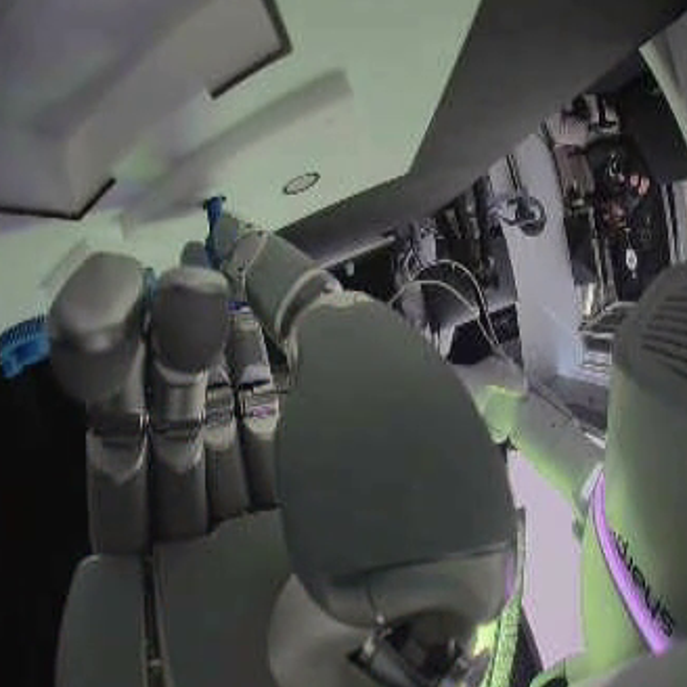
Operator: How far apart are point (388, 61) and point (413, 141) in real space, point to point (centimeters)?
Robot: about 9.8 cm
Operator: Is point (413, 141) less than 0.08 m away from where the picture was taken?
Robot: nope
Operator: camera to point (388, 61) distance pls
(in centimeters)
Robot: about 8.4 cm
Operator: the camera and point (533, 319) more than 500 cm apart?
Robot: nope
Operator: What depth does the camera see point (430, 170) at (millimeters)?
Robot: about 266 mm
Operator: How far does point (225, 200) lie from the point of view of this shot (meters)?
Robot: about 0.124 m
